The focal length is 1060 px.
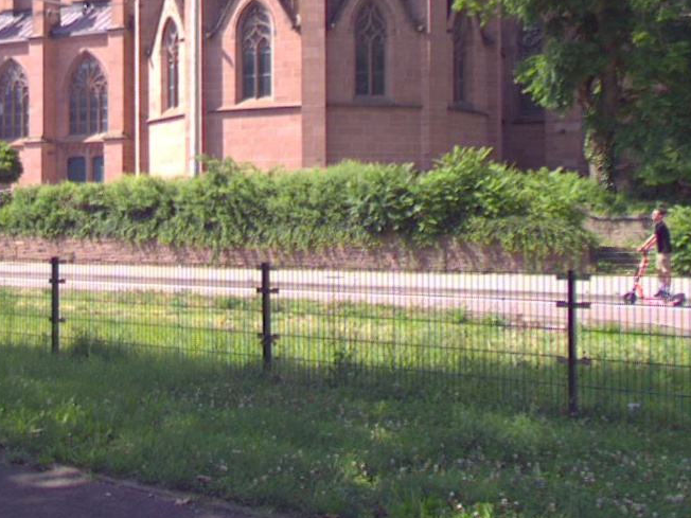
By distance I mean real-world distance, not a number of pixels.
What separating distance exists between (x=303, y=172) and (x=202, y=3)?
7.96 meters

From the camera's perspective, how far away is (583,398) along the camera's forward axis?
8.27 metres

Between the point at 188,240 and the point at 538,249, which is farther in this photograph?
the point at 188,240

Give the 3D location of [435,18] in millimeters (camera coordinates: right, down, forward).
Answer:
(3335, -9121, 42669)

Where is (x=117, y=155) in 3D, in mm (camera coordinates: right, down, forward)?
(-11707, -5234, 53931)

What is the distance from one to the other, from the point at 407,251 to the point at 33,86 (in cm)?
3095

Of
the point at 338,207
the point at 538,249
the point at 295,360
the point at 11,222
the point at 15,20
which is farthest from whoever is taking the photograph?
the point at 15,20

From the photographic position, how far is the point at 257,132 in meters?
42.0

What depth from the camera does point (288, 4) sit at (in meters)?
42.1

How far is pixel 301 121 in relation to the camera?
41084 millimetres

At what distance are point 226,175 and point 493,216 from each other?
9.27 m

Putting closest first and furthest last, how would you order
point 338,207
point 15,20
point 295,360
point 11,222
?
point 295,360
point 338,207
point 11,222
point 15,20

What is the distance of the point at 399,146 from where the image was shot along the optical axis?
140 ft

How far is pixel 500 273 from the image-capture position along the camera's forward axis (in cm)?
3170

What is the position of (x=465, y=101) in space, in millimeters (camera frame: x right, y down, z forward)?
(4750, -6377, 45723)

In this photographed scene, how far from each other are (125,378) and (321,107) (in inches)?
1283

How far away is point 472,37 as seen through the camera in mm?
45686

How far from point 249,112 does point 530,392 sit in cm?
3453

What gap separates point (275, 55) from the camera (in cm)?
4167

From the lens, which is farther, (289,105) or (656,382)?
(289,105)

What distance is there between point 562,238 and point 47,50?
34.7 metres

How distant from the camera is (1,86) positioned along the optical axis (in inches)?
2274
